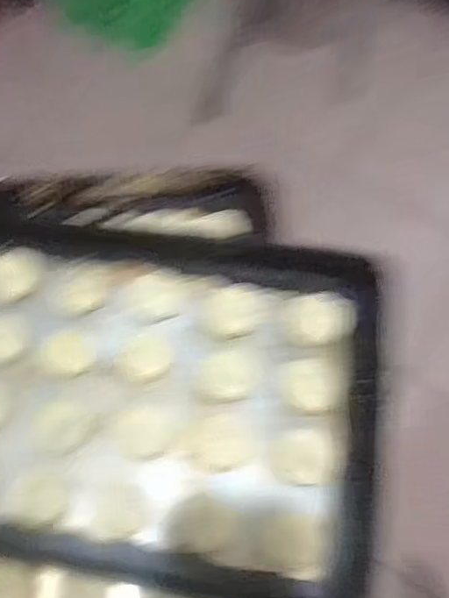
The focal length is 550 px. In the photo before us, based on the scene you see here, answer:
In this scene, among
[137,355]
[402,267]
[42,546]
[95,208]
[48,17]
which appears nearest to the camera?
[42,546]

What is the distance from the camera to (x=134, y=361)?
2.127 feet

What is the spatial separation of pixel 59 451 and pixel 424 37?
65.73 inches

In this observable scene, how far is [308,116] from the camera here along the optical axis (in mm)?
1945

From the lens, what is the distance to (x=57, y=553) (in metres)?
0.554

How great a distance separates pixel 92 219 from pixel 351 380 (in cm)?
40.7

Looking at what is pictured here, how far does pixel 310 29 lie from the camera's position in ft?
6.078

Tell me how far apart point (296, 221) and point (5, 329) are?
1.334 metres

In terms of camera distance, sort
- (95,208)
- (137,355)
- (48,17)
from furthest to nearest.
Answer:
(48,17), (95,208), (137,355)

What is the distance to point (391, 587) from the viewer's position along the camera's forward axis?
1.243 m

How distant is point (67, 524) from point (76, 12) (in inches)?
63.43

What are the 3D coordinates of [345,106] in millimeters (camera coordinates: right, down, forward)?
(340, -552, 1920)

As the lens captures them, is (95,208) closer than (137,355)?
No

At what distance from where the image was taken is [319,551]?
551 millimetres

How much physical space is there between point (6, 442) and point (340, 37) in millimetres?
1640

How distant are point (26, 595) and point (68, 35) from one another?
1658 mm

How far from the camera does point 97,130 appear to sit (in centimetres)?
184.6

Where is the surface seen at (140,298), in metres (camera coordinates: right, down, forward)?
(-0.104, 0.003, 0.675)

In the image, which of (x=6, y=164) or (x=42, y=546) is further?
(x=6, y=164)

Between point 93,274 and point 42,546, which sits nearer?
point 42,546

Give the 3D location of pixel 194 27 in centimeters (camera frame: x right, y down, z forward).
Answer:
(-11.3, -77.0, 181.7)

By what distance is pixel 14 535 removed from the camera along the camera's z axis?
547 mm

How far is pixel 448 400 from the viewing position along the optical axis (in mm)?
1461
